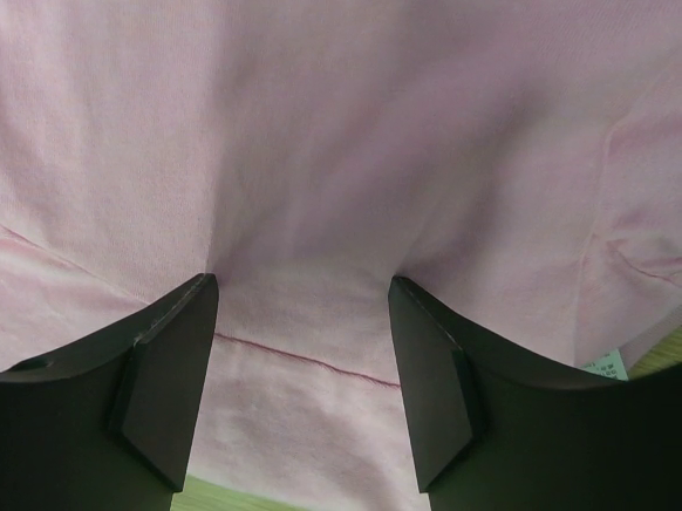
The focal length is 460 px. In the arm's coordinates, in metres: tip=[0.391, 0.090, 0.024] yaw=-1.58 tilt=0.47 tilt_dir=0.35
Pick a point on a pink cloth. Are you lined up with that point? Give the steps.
Pink cloth: at (302, 124)
Where the gripper would land: (306, 266)
Error right in the image ≈ -0.001 m
Error up in the image ≈ 0.049 m
Image right, in the arm's axes = (cos(yaw), sin(yaw)) = (cos(-1.58), sin(-1.58)) = (-0.009, -1.000)
Image up, in the arm's axes = (-sin(yaw), cos(yaw)) = (1.000, -0.009)
Move = error right × image right + error up × image up = -0.001 × (-0.009, -1.000) + 0.049 × (1.000, -0.009) = (0.049, 0.001) m
New position = tip + move = (0.391, 0.090) + (0.049, 0.001) = (0.440, 0.091) m
Distance to move = √(0.049² + 0.001²) = 0.049 m
Lined up (within 0.02 m)? 0.049 ≥ 0.02, so no
